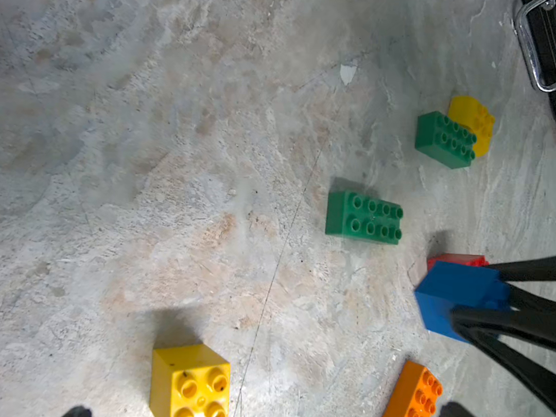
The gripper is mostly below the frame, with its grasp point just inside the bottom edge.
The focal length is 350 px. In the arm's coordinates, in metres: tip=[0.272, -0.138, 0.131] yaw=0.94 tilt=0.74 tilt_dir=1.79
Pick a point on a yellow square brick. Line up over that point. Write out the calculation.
Yellow square brick: pixel (191, 390)
Spot straight below the gripper: (155, 324)
Error right in the image ≈ 0.009 m
Error up in the image ≈ -0.024 m
Image right, in the arm's axes = (cos(yaw), sin(yaw)) = (cos(0.94), sin(0.94)) = (0.590, 0.808)
Image up, in the arm's axes = (-sin(yaw), cos(yaw)) = (-0.808, 0.590)
Move = error right * image right + error up * image up = 0.009 * (0.590, 0.808) + (-0.024) * (-0.808, 0.590) = (0.025, -0.007) m
New position = tip + move = (0.272, -0.138) + (0.025, -0.007) = (0.297, -0.145) m
Distance to move = sqrt(0.025^2 + (-0.007)^2) = 0.026 m
Lined up before moving (within 0.02 m)? 0.026 >= 0.02, so no
